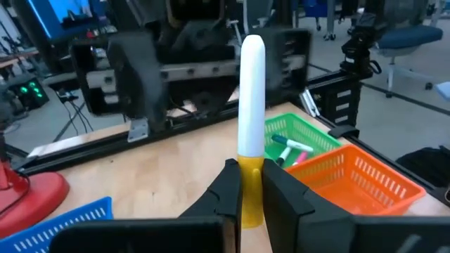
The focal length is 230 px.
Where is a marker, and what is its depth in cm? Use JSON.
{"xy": [252, 81], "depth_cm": 9.7}
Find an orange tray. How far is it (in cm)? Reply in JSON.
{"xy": [347, 176], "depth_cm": 35.4}
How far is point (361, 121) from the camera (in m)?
1.873
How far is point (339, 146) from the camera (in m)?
0.357
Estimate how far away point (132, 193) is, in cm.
42.7
